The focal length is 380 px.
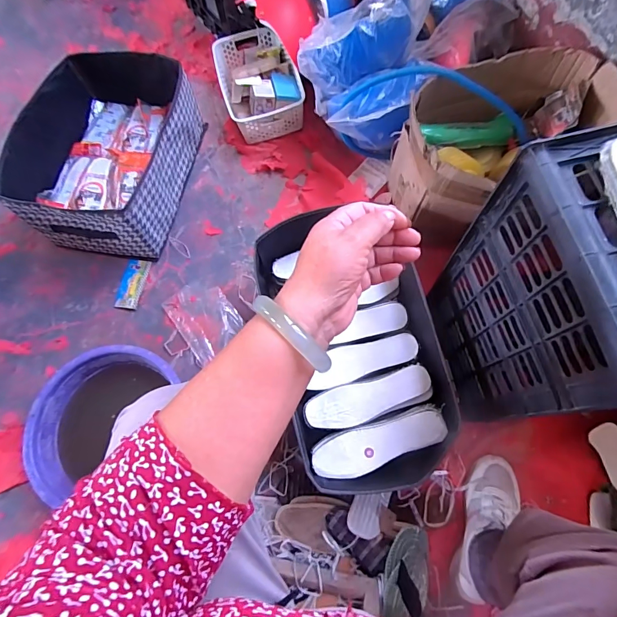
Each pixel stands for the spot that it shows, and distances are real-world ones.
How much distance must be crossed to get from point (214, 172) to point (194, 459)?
897 millimetres

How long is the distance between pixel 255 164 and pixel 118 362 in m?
0.59

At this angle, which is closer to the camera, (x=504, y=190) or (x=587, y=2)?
(x=504, y=190)

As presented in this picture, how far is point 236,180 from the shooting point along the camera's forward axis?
0.99m

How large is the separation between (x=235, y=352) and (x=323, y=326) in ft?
0.21

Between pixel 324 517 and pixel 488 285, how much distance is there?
1.619 feet

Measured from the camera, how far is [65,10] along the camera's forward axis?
4.107 ft

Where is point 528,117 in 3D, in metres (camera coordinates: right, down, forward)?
(0.457, -0.396, 0.783)

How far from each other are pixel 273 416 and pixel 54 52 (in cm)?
151.5

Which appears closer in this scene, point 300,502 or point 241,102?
point 300,502

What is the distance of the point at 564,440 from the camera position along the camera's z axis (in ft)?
2.37

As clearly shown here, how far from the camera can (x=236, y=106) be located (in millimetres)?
1014

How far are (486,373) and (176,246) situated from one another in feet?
2.39

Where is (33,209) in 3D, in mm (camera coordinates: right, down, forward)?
(-560, -201, 783)

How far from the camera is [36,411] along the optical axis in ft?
2.33

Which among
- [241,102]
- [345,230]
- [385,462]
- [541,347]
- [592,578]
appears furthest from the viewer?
[241,102]

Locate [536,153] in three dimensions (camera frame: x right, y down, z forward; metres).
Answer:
(0.238, -0.162, 0.393)

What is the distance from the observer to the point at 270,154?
3.271 feet

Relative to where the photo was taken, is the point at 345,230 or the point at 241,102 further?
the point at 241,102

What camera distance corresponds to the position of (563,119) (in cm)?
72.7

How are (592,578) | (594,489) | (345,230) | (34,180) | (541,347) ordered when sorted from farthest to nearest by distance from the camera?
1. (34,180)
2. (594,489)
3. (541,347)
4. (592,578)
5. (345,230)

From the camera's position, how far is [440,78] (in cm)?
69.6

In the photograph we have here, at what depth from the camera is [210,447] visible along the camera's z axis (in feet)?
0.82
